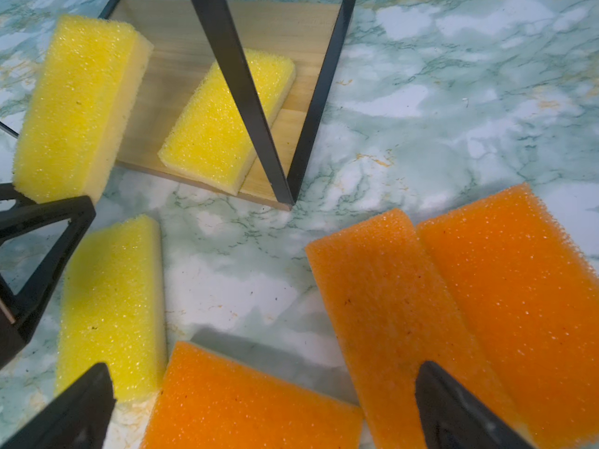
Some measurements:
**Turn this picture through a half turn: is the orange rectangular foam sponge at [584, 376] then on the right or left of it?**
left

**If the bright yellow rectangular sponge at [112, 304] were nudged toward the picture's centre line, which way would it travel, right or left?**
right

**Scanning the image like a line of Arabic text, which would you come to first, the orange rectangular foam sponge at [584, 376] or the bright yellow rectangular sponge at [112, 304]?**
the orange rectangular foam sponge

